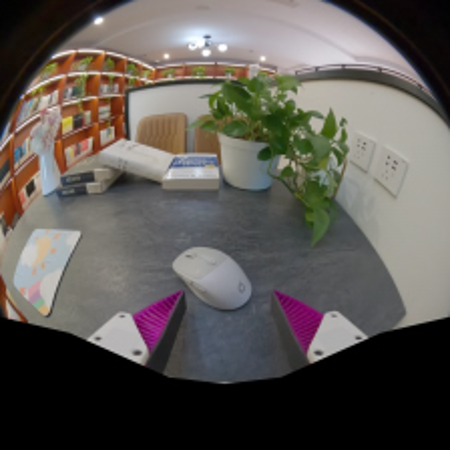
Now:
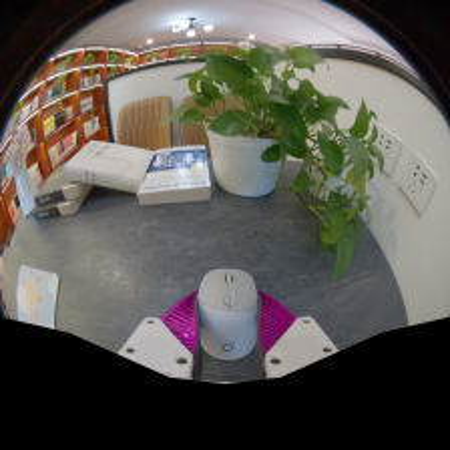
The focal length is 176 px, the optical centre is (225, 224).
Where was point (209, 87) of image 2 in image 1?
[223, 105]
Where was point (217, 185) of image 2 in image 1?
[225, 182]
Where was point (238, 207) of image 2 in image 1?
[239, 196]
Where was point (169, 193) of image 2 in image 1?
[187, 182]
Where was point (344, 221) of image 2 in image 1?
[320, 200]
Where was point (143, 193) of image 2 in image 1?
[166, 179]
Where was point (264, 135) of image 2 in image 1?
[259, 140]
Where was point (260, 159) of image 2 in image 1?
[256, 158]
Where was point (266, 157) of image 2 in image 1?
[260, 156]
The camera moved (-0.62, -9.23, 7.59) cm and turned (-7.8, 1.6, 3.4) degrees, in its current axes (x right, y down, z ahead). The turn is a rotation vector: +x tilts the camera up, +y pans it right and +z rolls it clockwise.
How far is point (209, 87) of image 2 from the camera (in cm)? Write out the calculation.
Same point in image 1: (223, 105)
Lens distortion: too large to triangulate
Depth ≈ 21.1 cm
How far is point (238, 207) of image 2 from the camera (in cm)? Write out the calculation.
Same point in image 1: (239, 196)
Lens distortion: small
Without the rotation = (239, 196) rotated by (7.8, -1.6, -3.4) degrees = (232, 170)
Parallax in y = 170 − 207 = -37 px
Pixels from centre = 170 − 224 = -54 px
Depth = (focal length × move down − pixels from centre × move ahead) / parallax = (176 × (-9.23) − (-54) × 7.59) / (-37) = (-1624.48 − (-409.86)) / (-37) = -1214.62 / (-37) = 32.8 cm
